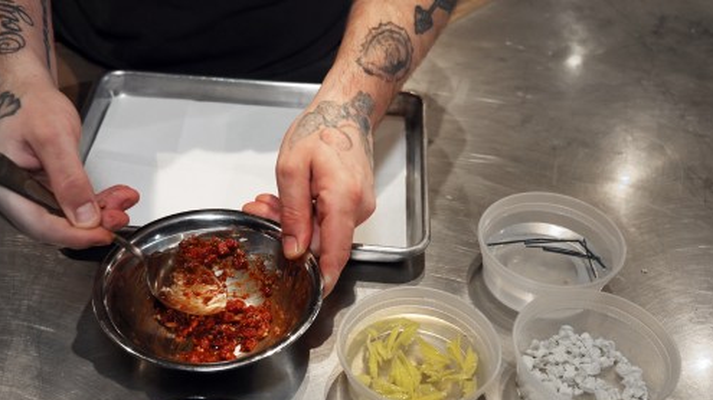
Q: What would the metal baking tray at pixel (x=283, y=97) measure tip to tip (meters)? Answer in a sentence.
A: The longest measurement of the metal baking tray at pixel (x=283, y=97) is around 0.299 m.
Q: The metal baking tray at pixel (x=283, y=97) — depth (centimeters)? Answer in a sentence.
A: In camera coordinates, the metal baking tray at pixel (x=283, y=97) has a depth of 105.2 cm.
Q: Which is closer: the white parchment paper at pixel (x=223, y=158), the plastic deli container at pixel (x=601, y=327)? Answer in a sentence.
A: Of the two, the white parchment paper at pixel (x=223, y=158) and the plastic deli container at pixel (x=601, y=327), the one nearest the camera is the plastic deli container.
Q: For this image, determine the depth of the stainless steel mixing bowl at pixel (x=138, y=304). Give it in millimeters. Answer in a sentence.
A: Along the camera's viewing axis, the stainless steel mixing bowl at pixel (x=138, y=304) is 881 mm out.
